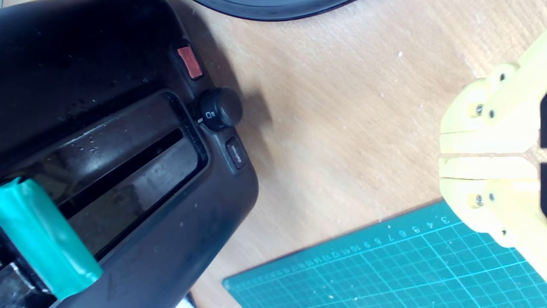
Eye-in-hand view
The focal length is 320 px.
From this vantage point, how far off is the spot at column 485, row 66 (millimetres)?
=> 225 mm
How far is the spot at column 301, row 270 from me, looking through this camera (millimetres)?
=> 429 mm
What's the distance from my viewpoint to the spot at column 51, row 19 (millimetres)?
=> 201 mm
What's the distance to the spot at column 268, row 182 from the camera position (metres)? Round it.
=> 0.38 m
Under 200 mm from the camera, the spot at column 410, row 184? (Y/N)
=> N
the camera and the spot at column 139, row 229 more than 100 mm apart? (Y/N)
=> Y
